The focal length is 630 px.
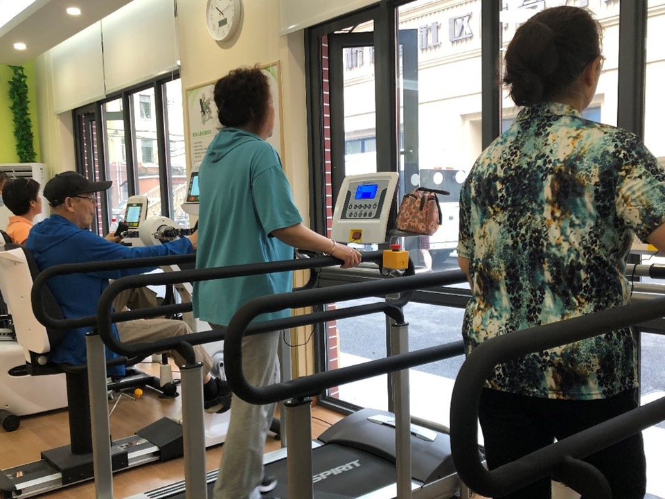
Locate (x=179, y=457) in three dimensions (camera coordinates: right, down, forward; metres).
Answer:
(-0.81, 1.10, 3.31)

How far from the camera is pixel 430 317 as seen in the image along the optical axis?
391 cm

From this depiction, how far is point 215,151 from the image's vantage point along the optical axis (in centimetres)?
219

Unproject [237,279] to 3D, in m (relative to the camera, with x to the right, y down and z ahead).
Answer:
(-0.33, 0.10, 2.15)

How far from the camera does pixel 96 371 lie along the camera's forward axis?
221cm

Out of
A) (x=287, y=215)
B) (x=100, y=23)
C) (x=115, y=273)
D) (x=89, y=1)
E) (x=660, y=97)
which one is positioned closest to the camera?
(x=287, y=215)

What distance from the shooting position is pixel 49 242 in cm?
297

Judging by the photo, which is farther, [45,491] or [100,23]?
[100,23]

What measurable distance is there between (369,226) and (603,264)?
5.14ft

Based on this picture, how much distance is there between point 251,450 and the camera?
84.6 inches

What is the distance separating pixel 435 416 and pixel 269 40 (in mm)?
2572

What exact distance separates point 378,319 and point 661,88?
7.84 ft

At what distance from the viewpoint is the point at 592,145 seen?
1.09 metres

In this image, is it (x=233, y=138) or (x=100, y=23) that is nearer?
(x=233, y=138)

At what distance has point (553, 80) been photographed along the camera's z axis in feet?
3.81

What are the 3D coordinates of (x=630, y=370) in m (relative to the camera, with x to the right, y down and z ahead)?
(0.54, 0.22, 1.18)

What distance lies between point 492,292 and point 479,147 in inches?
86.0

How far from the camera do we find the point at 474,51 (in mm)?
3244

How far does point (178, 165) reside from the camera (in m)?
5.53

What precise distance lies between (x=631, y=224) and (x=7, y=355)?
3.80 metres

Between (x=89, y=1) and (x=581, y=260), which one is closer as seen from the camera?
(x=581, y=260)

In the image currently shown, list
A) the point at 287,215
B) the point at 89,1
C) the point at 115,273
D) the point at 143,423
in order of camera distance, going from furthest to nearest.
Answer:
1. the point at 89,1
2. the point at 143,423
3. the point at 115,273
4. the point at 287,215

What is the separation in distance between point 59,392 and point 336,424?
204 centimetres
